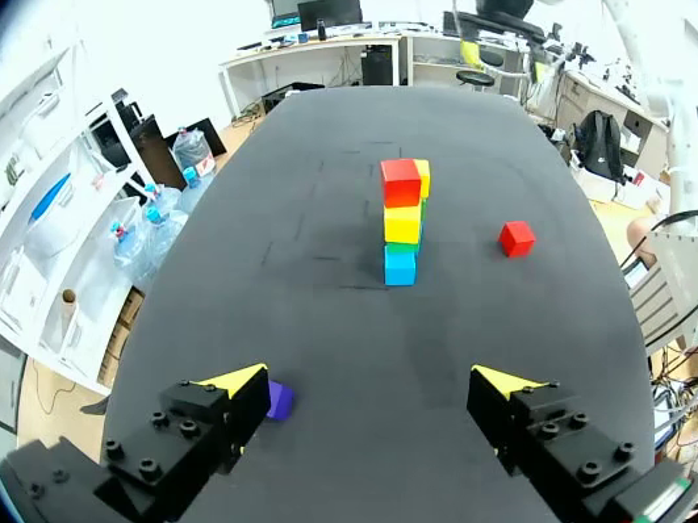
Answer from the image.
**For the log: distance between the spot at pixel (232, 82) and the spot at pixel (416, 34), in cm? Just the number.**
193.5

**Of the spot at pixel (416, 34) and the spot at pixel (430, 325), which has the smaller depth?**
spot at pixel (430, 325)

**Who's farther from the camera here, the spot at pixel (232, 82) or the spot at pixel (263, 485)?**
spot at pixel (232, 82)

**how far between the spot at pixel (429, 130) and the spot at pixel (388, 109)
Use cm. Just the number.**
14.2

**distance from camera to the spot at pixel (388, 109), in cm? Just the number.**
57.0

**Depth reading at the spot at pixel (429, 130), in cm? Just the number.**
48.8

